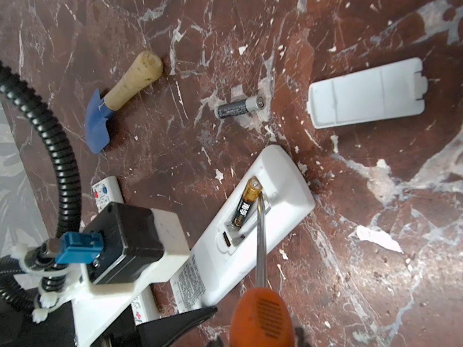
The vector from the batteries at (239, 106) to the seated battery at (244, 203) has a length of 67 mm.
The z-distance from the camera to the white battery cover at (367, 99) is 161 mm.
